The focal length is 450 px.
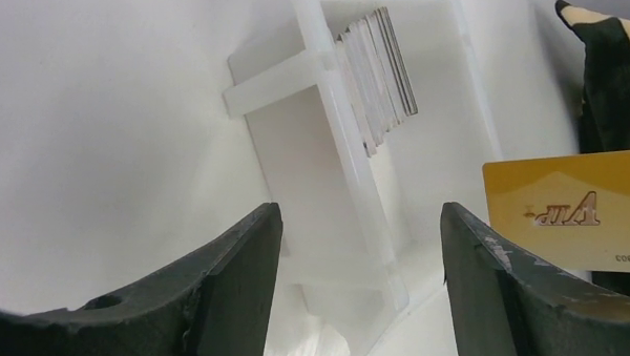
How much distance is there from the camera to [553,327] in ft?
0.19

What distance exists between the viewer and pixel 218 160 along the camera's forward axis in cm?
23.2

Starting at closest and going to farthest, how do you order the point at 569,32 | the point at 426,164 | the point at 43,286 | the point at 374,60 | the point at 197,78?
the point at 43,286 → the point at 374,60 → the point at 197,78 → the point at 426,164 → the point at 569,32

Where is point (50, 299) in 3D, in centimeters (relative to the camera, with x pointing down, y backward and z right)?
(4.6, -18.5, -9.9)

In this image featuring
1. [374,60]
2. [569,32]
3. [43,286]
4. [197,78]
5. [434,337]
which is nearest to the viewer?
[43,286]

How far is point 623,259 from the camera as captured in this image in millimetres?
183

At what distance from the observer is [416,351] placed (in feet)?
1.00

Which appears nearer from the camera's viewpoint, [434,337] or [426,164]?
[426,164]

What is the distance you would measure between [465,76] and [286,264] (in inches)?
5.65

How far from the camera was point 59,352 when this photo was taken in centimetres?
4.9

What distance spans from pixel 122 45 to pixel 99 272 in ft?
0.32

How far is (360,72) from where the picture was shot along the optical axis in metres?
0.20

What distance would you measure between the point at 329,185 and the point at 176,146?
2.95 inches

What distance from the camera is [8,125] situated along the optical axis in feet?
0.60

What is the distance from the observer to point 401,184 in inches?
12.14

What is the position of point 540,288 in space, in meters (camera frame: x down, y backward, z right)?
(0.019, -0.075, 0.039)

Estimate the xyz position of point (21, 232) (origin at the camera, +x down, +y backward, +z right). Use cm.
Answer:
(2.0, -18.1, -10.8)

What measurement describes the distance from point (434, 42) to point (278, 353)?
0.19m

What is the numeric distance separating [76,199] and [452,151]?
0.20m

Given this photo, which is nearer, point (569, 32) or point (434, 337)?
point (434, 337)

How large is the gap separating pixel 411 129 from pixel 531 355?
0.23 meters

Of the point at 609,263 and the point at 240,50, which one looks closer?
the point at 609,263

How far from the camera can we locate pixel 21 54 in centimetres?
18.6
